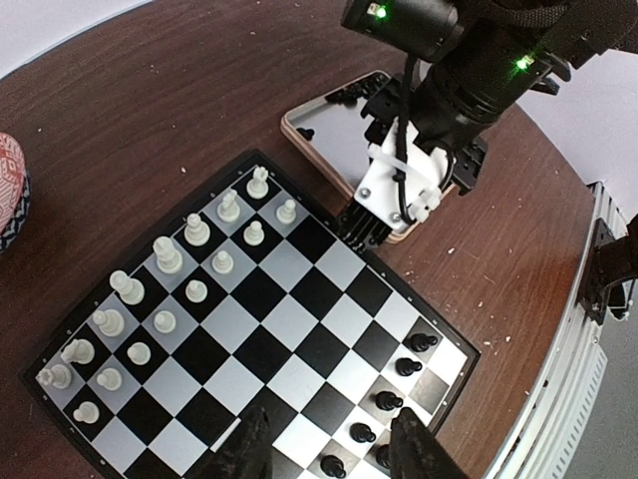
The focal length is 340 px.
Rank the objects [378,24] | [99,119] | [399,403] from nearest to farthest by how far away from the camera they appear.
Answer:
[378,24]
[399,403]
[99,119]

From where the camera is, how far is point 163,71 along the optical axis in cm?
30.8

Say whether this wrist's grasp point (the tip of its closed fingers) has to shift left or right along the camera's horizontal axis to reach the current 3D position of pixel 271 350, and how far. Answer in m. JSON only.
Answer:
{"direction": "left", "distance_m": 0.042}

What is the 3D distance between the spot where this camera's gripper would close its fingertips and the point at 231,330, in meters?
0.15

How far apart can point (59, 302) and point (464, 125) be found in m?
0.33

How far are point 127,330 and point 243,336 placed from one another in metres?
0.09

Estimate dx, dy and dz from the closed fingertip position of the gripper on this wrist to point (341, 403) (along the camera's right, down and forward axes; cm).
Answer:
(0.9, 6.3, 14.2)

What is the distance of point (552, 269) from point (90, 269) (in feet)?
1.69

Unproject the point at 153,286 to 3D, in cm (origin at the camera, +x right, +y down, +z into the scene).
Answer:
(-12.8, 2.8, 22.3)

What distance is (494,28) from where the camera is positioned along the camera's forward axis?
0.14m

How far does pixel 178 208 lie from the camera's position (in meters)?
0.27

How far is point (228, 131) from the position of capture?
0.999ft

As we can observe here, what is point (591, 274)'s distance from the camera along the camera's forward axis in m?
0.39

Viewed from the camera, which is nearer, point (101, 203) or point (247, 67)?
point (101, 203)

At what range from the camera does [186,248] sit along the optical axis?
0.788 feet

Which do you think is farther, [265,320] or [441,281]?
[441,281]

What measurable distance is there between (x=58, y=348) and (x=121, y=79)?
282mm

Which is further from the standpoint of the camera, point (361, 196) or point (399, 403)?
point (399, 403)

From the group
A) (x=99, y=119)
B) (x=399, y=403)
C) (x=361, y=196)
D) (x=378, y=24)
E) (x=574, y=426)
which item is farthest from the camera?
(x=574, y=426)

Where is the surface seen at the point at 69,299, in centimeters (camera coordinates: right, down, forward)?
(-20.7, 4.0, 21.2)

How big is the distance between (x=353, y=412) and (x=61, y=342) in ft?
0.75

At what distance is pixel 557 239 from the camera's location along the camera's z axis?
403 mm

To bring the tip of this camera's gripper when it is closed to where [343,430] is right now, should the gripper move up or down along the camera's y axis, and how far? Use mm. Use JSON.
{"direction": "down", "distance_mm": 83}

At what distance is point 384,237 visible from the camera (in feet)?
0.72

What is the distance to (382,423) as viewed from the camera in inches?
9.34

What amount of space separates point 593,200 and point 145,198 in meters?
0.69

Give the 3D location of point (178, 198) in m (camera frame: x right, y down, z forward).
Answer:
(-0.128, -0.044, 0.268)
